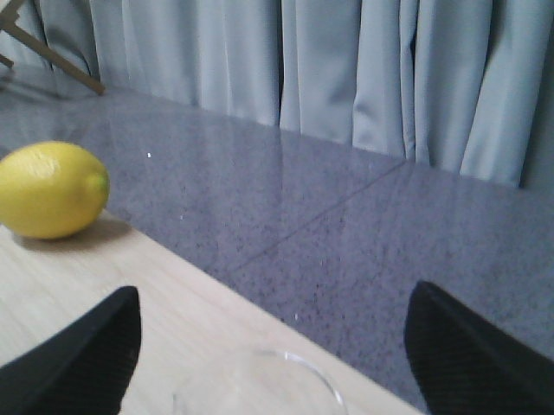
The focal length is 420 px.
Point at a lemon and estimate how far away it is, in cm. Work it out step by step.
Pixel: (54, 183)
Edge pixels: (54, 141), (54, 238)
Span in the image = 238 - 141 = 97 px
Real span ≈ 6.5 cm
Distance from the camera = focal length * real span / span in the image = 420 * 6.5 / 97 = 28.1 cm
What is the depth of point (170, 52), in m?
0.73
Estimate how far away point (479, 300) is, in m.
0.28
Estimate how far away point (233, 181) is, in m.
0.45
